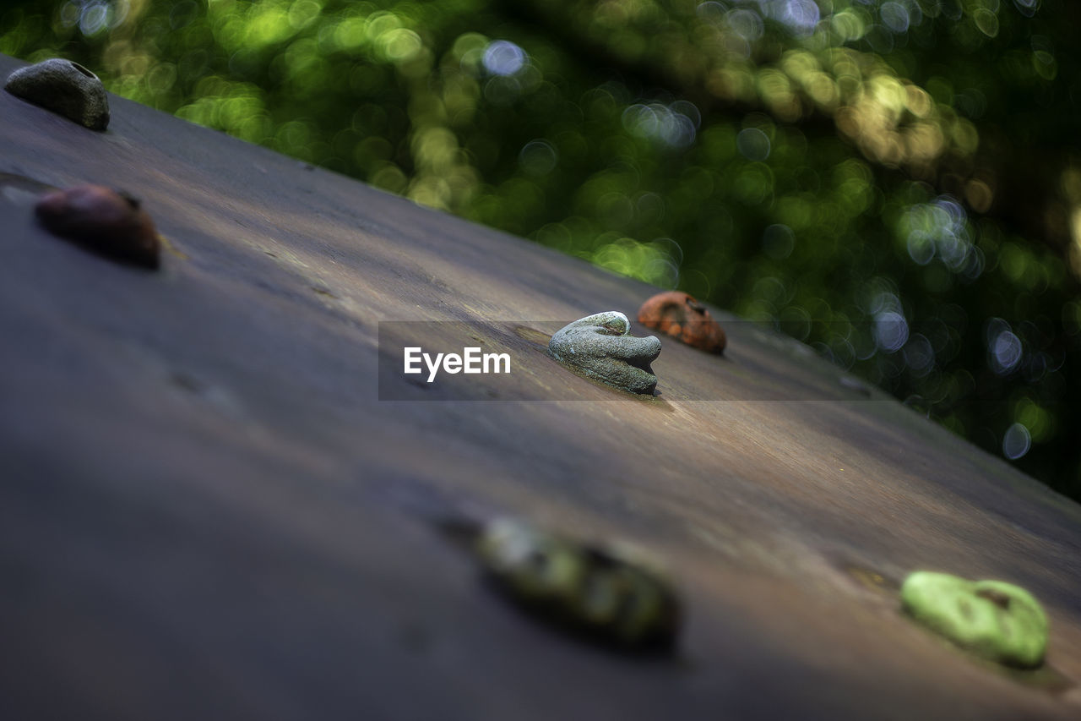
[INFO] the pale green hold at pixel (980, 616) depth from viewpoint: 1.14 meters
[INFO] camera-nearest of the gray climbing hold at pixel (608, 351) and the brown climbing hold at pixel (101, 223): the brown climbing hold
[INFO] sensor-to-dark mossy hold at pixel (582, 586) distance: 0.94 meters
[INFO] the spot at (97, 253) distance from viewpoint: 1.23 meters
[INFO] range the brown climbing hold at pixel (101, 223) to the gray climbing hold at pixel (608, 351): 0.61 meters
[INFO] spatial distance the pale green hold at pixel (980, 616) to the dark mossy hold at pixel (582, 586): 0.38 meters
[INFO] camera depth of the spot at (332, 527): 0.94 meters
